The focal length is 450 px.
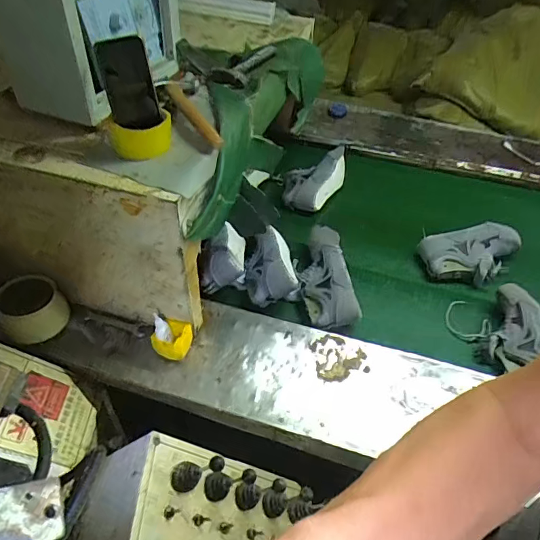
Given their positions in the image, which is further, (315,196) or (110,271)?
(315,196)

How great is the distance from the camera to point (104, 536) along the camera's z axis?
1.957ft

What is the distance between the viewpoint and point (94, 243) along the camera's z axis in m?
0.76

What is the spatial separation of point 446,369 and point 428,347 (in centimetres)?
9.9

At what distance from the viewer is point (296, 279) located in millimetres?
986

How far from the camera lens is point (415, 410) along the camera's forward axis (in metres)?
0.81

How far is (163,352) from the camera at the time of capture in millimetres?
835

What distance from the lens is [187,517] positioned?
62.2cm

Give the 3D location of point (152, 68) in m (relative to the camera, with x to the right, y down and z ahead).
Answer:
(-0.239, -0.412, 0.909)

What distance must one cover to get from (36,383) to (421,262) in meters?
0.89

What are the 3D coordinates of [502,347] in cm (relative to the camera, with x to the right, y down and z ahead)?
(48.0, 16.0, 91.9)

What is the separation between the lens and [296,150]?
4.509 feet

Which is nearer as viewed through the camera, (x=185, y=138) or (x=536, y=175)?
(x=185, y=138)

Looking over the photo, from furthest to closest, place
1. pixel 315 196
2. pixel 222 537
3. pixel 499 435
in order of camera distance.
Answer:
pixel 315 196, pixel 222 537, pixel 499 435

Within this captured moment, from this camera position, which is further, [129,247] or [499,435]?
[129,247]

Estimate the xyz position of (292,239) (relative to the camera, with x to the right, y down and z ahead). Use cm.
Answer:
(5.7, -7.6, 111.7)

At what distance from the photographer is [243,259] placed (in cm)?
105.7

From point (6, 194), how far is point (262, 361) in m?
0.54

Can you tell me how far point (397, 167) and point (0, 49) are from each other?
1052 mm

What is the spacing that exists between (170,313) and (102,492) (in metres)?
0.32

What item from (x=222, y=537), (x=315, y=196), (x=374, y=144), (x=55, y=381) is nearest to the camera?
(x=222, y=537)

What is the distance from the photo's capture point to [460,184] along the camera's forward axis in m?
1.33

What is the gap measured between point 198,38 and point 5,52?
52.0 centimetres
